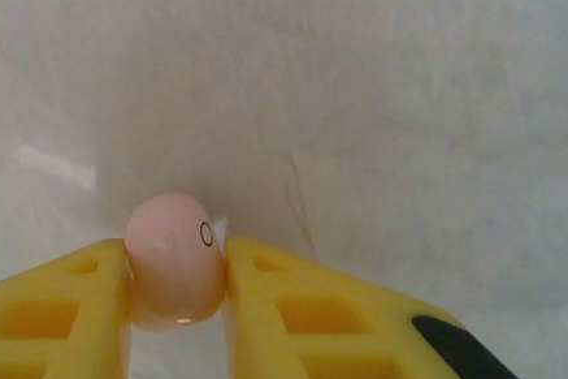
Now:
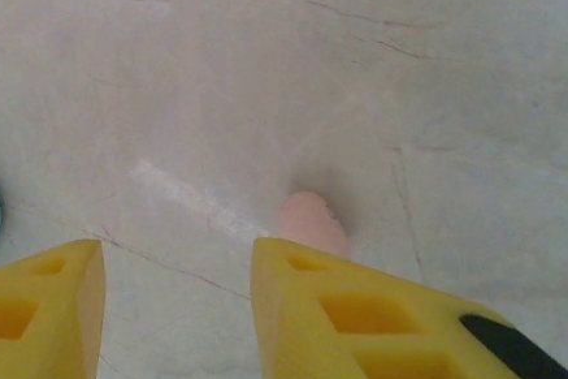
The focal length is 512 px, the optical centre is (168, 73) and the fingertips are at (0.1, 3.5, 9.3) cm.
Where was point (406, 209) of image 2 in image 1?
[303, 228]
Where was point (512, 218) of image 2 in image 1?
[435, 229]
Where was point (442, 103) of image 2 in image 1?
[340, 93]
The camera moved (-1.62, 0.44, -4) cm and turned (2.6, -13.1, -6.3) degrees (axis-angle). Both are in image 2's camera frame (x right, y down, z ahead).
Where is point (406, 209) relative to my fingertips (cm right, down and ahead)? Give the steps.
Same point in image 1: (303, 228)
Lens distortion: small
With the camera's turn undone = (303, 228) rotated by (-2.6, 13.1, 6.3) degrees = (420, 291)
Shift in y = 291 - 209 = 82 px
Pixels from centre = 291 - 73 = 218 px
Depth = (focal length * move down - pixels from centre * move ahead) / shift = (512 * 0.44 - 218 * (-4)) / 82 = (225.28 - (-872)) / 82 = 1097.28 / 82 = 13.4 cm
Right of the camera = (x - centre x) * depth / focal length = (406 - 168) * 13.4 / 512 = 6.2 cm
Down from the camera = (y - centre y) * depth / focal length = (209 - 73) * 13.4 / 512 = 3.6 cm
Offset = (right, down, depth) - fingertips = (6.2, 3.6, 13.4) - (0.1, 3.5, 9.3) = (6.1, 0.1, 4.1) cm
Between the fingers? no
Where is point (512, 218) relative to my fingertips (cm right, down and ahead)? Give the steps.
Same point in image 1: (435, 229)
Lens distortion: small
With the camera's turn undone = (435, 229) rotated by (-2.6, 13.1, 6.3) degrees = (589, 324)
Shift in y = 324 - 218 = 106 px
Pixels from centre = 324 - 73 = 251 px
Depth = (focal length * move down - pixels from centre * move ahead) / shift = (512 * 0.44 - 251 * (-4)) / 106 = (225.28 - (-1004)) / 106 = 1229.28 / 106 = 11.6 cm
Right of the camera = (x - centre x) * depth / focal length = (512 - 168) * 11.6 / 512 = 7.8 cm
Down from the camera = (y - centre y) * depth / focal length = (218 - 73) * 11.6 / 512 = 3.3 cm
Offset = (right, down, depth) - fingertips = (7.8, 3.3, 11.6) - (0.1, 3.5, 9.3) = (7.7, -0.2, 2.3) cm
Between the fingers? no
